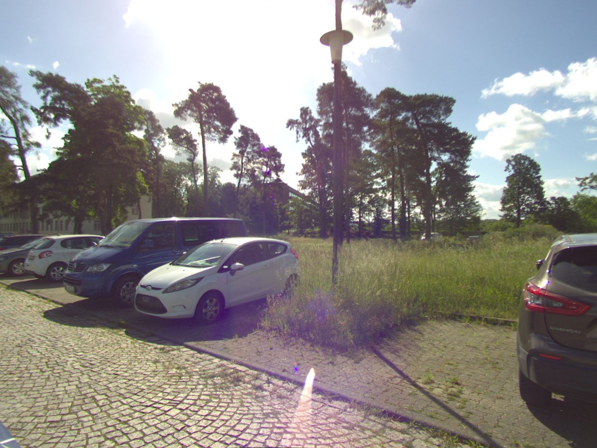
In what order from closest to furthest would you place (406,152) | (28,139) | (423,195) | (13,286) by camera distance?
1. (13,286)
2. (28,139)
3. (406,152)
4. (423,195)

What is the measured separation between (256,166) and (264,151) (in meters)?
3.46

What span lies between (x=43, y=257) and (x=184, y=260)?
6.66 meters

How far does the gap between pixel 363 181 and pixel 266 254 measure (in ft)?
190

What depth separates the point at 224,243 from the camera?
772 centimetres

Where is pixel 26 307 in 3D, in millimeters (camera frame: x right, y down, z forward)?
(-6041, 1792, 7874)

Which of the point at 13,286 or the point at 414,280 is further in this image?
the point at 13,286

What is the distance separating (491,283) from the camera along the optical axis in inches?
329

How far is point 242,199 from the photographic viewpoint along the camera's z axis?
234 ft

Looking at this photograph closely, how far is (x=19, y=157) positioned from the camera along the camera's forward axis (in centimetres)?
3802

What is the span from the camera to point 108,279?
746cm

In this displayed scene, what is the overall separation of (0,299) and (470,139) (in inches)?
1815

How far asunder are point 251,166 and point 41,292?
6178cm

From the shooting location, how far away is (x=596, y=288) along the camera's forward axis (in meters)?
2.94

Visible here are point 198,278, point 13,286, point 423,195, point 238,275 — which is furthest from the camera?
point 423,195

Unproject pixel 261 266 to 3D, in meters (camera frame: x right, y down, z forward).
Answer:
(-0.76, 0.85, 7.58)

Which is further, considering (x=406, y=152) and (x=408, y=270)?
(x=406, y=152)

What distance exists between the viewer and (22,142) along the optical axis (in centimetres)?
4174

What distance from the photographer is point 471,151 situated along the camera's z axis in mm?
44548

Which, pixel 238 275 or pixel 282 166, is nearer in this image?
pixel 238 275

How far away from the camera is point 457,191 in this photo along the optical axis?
1783 inches

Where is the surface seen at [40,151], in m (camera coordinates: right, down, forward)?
(-29.11, -8.02, 40.09)

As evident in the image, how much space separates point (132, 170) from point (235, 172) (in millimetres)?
43119
